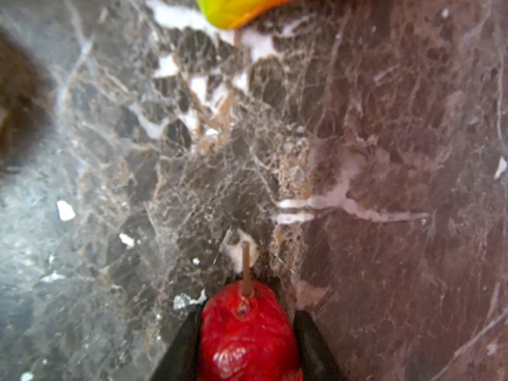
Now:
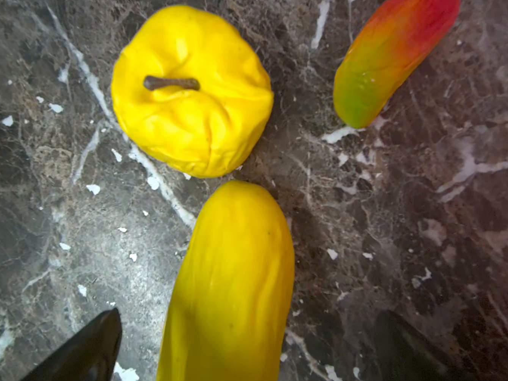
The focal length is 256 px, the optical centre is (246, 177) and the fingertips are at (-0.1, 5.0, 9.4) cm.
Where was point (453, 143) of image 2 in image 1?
[339, 153]
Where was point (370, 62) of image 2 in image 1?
out of view
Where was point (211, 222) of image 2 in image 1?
out of view
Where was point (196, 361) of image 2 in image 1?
out of view
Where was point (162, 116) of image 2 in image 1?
out of view
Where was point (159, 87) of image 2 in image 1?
out of view
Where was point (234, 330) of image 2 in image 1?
out of view
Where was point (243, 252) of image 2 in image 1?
out of view
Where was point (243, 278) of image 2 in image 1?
out of view
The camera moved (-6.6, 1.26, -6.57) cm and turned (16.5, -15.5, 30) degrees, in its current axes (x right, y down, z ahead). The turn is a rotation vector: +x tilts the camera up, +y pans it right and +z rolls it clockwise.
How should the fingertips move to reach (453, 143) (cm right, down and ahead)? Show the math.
In image 1: (339, 153)
Lens distortion: small
Corrected for the turn = (339, 153) rotated by (-16.5, 15.5, -30) degrees = (414, 157)
Disparity in x = 414 - 453 = -39 px
Pixels from centre = 414 - 246 = 168 px
Depth = (focal length × move right - pixels from centre × move ahead) / disparity = (256 × (-6.6) - 168 × (-6.57)) / (-39) = (-1689.6 - (-1103.76)) / (-39) = -585.84 / (-39) = 15.0 cm
Right of the camera = (x - centre x) × depth / focal length = (453 - 246) × 15.0 / 256 = 12.1 cm
Down from the camera = (y - centre y) × depth / focal length = (143 - 177) × 15.0 / 256 = -2.0 cm
Offset = (right, down, depth) - fingertips = (12.1, -2.0, 15.0) - (-0.1, 5.0, 9.4) = (12.2, -7.0, 5.6) cm
Between the fingers? no
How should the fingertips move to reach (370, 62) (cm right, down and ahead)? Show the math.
In image 1: out of view, so can't triangulate
Depth by eye ≈ 12.2 cm
Right of the camera ≈ 5.9 cm
Down from the camera ≈ -5.2 cm
Offset = (right, down, depth) - fingertips = (5.9, -5.2, 12.2) - (-0.1, 5.0, 9.4) = (6.0, -10.2, 2.8) cm
Between the fingers? no
